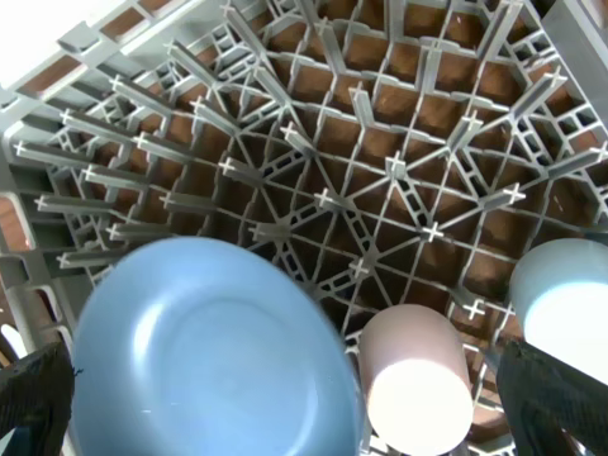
- distance from camera to the spot at (385, 203): 0.342 metres
- distance from camera to the spot at (84, 295): 0.391 metres
- distance from camera to the spot at (122, 219): 0.412 metres
- distance from camera to the spot at (440, 150): 0.334 metres
- distance from camera to the spot at (423, 162): 0.341 metres
- distance from camera to the spot at (157, 360): 0.269 metres
- dist the spot at (157, 360) to the spot at (440, 150): 0.264 metres
- the spot at (84, 295) → the spot at (385, 203) length: 0.298 metres
